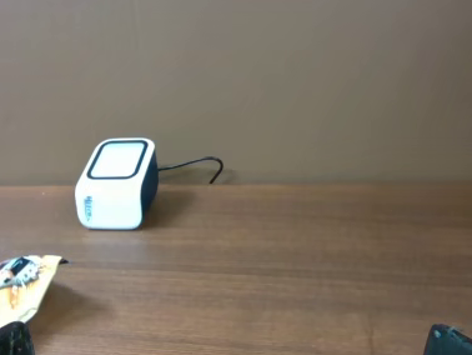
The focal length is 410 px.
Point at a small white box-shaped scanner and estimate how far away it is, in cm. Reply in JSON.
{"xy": [116, 184], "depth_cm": 51.3}
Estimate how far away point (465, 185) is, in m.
0.58
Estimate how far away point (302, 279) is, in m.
0.41
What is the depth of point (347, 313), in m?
0.36
